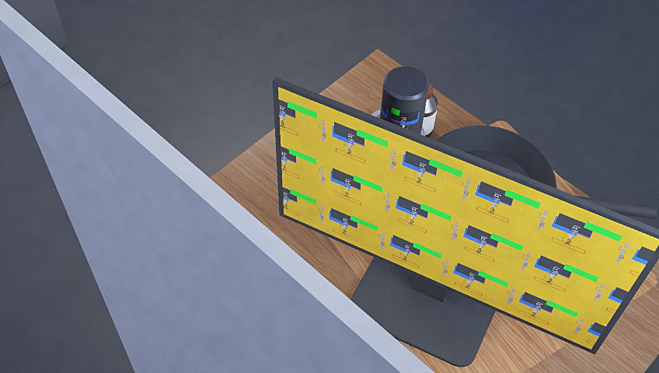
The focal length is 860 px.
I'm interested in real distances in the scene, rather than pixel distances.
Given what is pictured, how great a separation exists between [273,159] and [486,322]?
1.591 feet

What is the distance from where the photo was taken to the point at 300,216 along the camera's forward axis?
1.397m

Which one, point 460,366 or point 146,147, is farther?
point 460,366

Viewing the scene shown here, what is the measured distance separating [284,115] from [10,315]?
3.911 ft

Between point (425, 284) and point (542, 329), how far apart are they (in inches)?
7.78

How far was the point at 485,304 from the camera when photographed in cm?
133.5

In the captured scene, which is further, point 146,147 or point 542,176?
point 542,176

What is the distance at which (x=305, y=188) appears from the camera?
132.3 cm

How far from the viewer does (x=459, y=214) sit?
1184mm

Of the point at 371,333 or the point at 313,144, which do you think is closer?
the point at 371,333

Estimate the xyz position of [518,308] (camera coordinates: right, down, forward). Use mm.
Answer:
(285, 183, 1297)

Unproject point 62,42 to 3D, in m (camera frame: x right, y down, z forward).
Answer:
(-0.792, -0.428, 2.556)

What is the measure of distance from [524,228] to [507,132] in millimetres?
468

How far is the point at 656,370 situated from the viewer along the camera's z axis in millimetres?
2024

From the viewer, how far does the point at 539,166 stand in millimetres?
1552

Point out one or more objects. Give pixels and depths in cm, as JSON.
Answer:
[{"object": "can", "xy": [405, 98], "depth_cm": 122.9}]

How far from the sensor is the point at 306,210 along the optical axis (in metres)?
1.372

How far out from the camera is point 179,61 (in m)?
2.550
